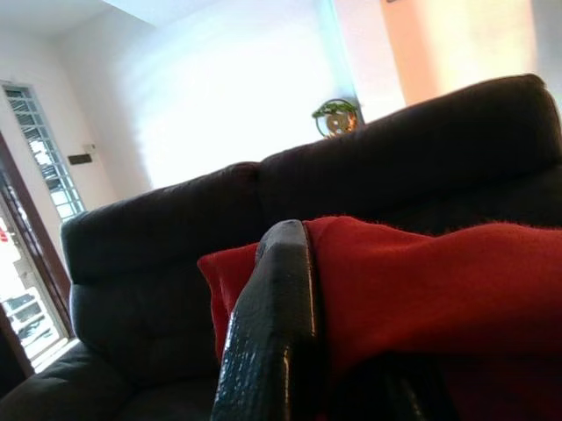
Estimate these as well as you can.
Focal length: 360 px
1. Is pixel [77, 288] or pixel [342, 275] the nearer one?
pixel [342, 275]
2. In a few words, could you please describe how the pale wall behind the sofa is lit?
Very bright and overexposed.
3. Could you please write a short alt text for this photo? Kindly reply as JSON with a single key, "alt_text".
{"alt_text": "A tilted view of a dark sofa in a bright room, with red fabric and a shiny black object in the foreground."}
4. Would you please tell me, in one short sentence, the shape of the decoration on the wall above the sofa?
It is round, like a ring.
